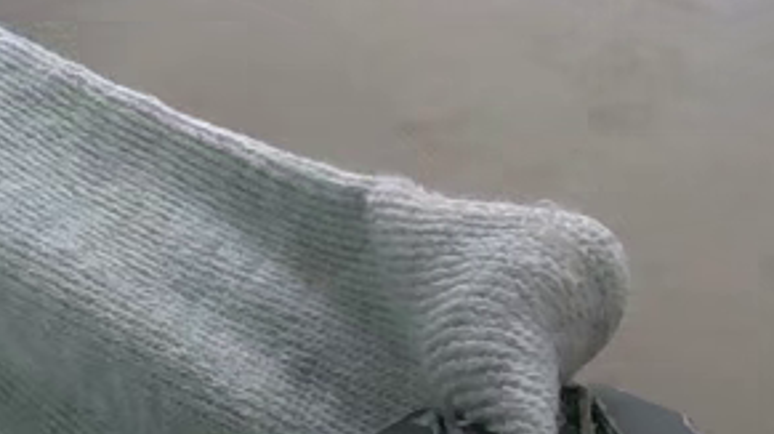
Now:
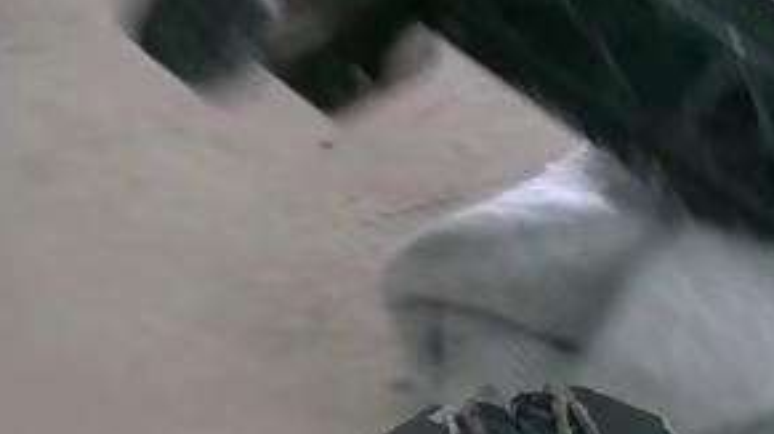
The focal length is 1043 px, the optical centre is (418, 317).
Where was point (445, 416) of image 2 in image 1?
on the gripper
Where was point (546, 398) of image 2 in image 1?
on the gripper
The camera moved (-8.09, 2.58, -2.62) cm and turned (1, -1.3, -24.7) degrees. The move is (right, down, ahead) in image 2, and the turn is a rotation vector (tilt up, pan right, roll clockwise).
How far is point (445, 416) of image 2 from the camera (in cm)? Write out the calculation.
Match in image 1: it moves with the camera, so can't triangulate
Depth: about 8.6 cm
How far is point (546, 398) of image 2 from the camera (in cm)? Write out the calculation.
Match in image 1: it moves with the camera, so can't triangulate
Depth: about 8.7 cm
